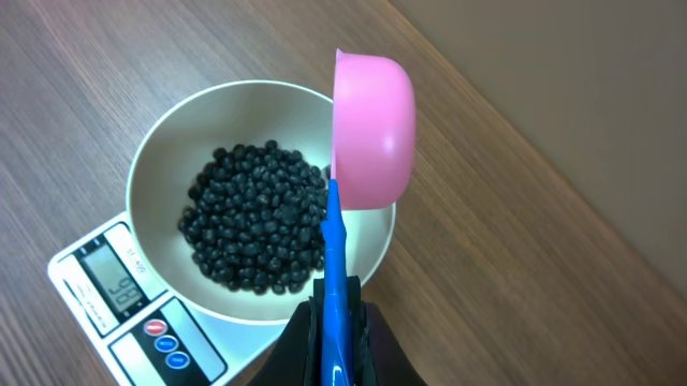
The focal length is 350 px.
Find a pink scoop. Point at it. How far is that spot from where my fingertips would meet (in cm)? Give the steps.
Where the fingertips would meet: at (339, 319), depth ≈ 9.5 cm
Pink scoop: at (373, 148), depth ≈ 14.1 cm
Forward = object depth − fingertip depth = 14.1 − 9.5 = 4.6 cm
Right of the fingertips ≈ 1.4 cm
Down from the fingertips ≈ -5.3 cm
Total distance = √(forward² + right² + down²) = √(4.6² + 1.4² + (-5.3)²) = 7.2 cm
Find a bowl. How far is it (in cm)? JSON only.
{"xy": [251, 112], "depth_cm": 26.8}
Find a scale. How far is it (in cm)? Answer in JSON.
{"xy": [163, 344], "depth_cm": 24.7}
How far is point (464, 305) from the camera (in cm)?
33.2
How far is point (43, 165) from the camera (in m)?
0.292
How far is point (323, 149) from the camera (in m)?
0.290
